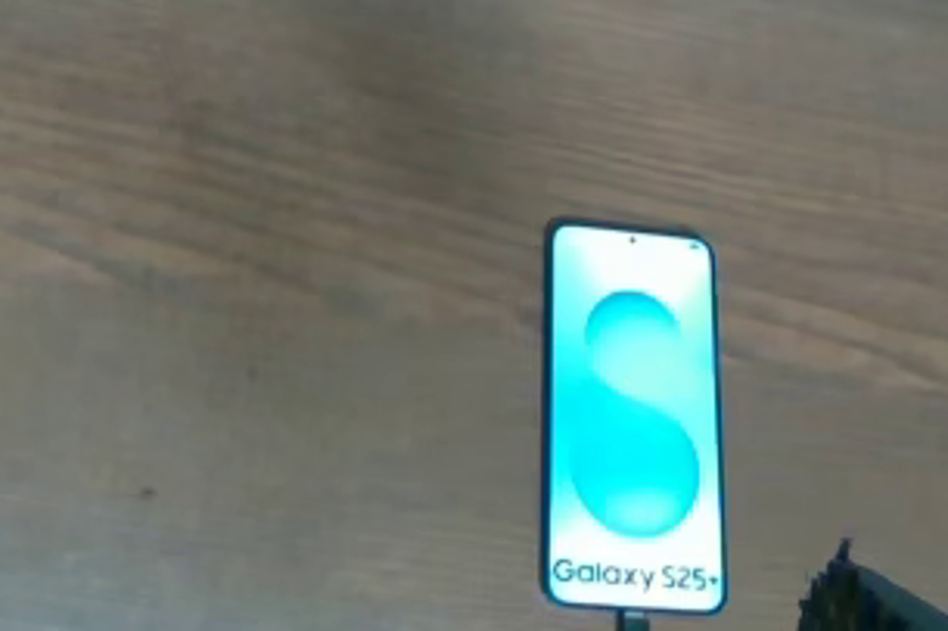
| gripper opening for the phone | 0.08 meters |
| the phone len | 0.16 meters |
